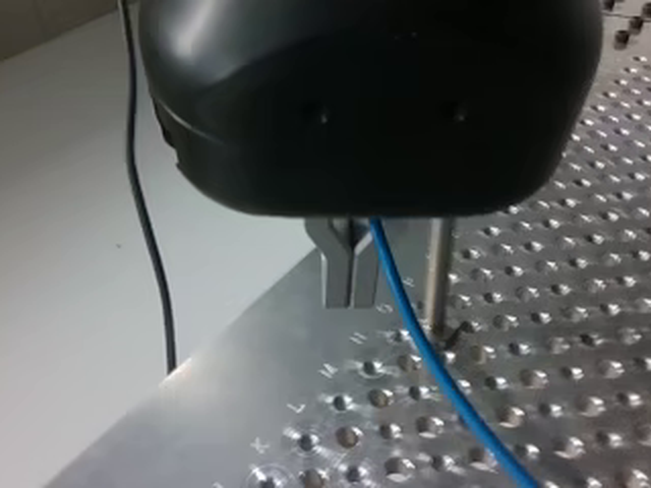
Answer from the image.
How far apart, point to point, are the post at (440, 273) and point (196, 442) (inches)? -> 4.2 inches.
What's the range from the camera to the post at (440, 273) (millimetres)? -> 225 millimetres.
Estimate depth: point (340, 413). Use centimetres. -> 22.1 centimetres.
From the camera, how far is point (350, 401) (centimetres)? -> 22.5 centimetres.
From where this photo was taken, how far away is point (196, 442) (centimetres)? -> 21.4 centimetres.
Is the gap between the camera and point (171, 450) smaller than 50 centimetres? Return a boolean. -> True
